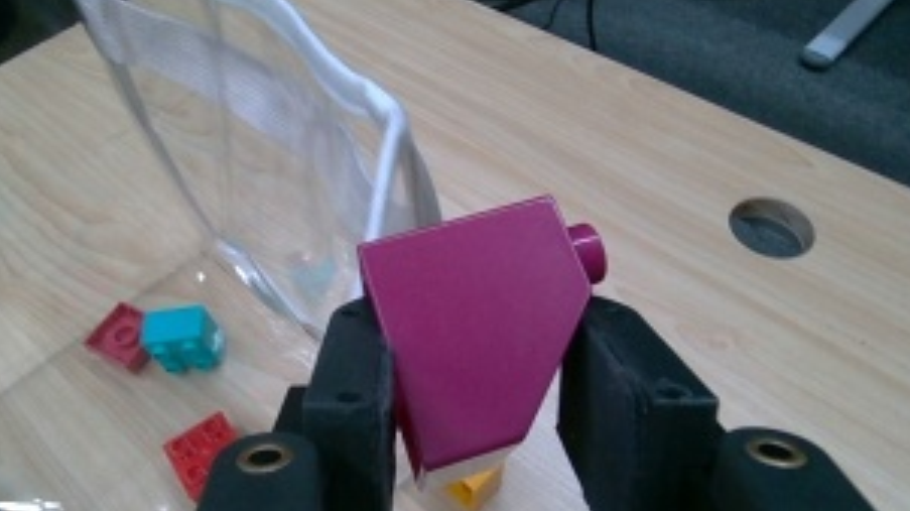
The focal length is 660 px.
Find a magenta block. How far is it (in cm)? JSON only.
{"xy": [479, 282], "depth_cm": 9.5}
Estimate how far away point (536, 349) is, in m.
0.093
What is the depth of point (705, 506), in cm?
7.3
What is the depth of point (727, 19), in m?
1.630
